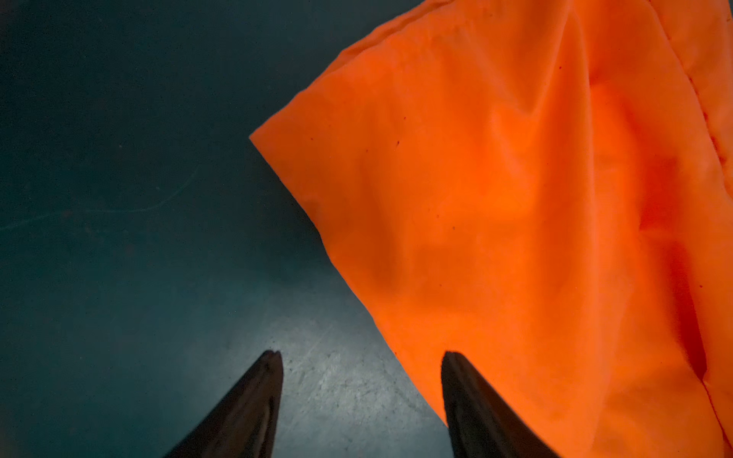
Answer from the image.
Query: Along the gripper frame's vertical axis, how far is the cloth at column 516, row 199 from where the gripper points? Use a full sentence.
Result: The up/down move of the end effector in its own frame that lines it up with the cloth at column 516, row 199 is 1.1 inches up.
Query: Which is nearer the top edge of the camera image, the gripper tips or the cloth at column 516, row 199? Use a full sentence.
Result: The cloth at column 516, row 199 is closer to the top edge than the gripper tips.
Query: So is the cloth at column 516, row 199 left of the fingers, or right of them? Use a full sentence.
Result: To grasp the cloth at column 516, row 199, the jaws have to slide right.
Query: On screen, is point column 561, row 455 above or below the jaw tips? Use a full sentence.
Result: Point column 561, row 455 appears below the jaw tips in the picture.
